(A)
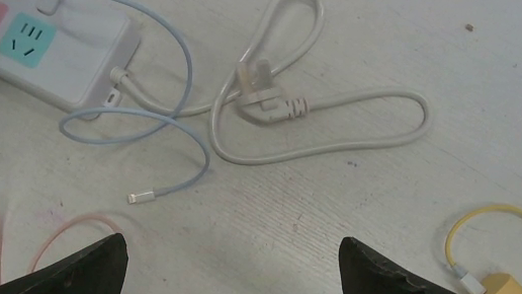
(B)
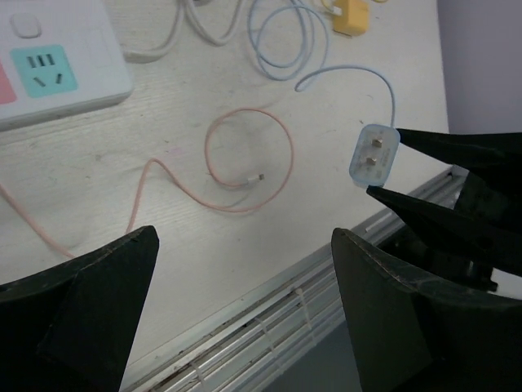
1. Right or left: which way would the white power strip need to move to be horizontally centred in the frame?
right
